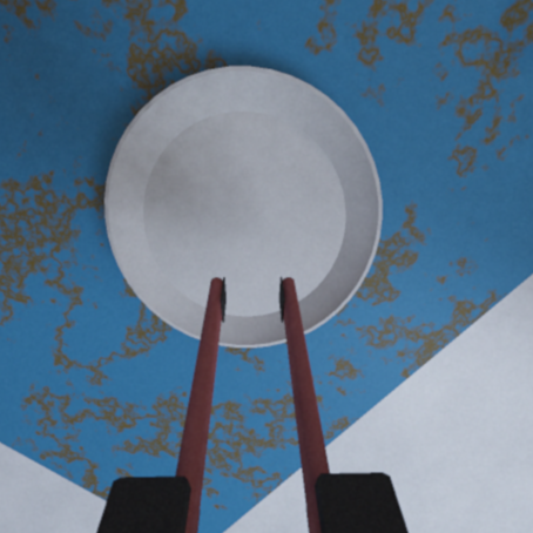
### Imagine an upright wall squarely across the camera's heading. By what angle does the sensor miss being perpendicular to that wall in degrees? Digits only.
16

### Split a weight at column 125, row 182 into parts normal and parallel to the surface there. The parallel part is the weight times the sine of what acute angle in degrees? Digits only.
37

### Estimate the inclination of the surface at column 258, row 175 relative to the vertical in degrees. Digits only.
90

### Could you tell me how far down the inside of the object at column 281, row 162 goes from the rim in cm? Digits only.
1.1

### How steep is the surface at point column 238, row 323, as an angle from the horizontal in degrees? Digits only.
35

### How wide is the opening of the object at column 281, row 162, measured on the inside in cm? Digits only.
14.5

